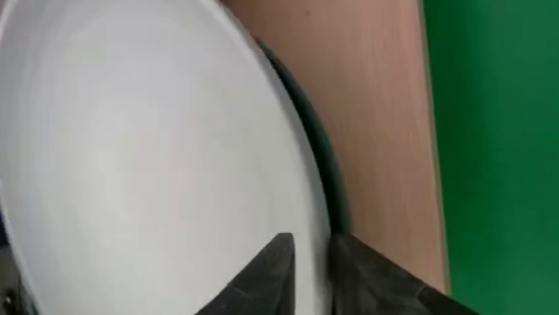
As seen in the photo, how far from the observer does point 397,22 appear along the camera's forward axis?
0.150m

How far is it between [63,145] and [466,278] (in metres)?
0.270

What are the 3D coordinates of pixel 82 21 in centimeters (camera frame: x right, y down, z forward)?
(-8.3, -5.7, 17.7)

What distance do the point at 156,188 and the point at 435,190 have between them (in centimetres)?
12.6

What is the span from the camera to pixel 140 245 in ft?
0.694

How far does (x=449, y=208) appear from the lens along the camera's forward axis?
0.289 metres

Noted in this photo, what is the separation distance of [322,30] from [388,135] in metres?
0.049

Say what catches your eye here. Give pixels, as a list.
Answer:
- dark teal-grey plate [321, 165]

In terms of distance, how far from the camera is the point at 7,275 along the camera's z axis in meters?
2.016

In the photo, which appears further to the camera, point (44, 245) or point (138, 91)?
point (44, 245)

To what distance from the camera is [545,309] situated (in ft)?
0.855

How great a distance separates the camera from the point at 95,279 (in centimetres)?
22.3

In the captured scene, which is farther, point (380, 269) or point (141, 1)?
point (141, 1)

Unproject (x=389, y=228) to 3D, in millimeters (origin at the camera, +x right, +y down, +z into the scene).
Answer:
(42, 27, 155)

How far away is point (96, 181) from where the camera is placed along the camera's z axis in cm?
21.7

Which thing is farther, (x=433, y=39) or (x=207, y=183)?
(x=433, y=39)

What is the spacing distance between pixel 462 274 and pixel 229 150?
20.9 centimetres

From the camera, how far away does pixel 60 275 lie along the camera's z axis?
225mm
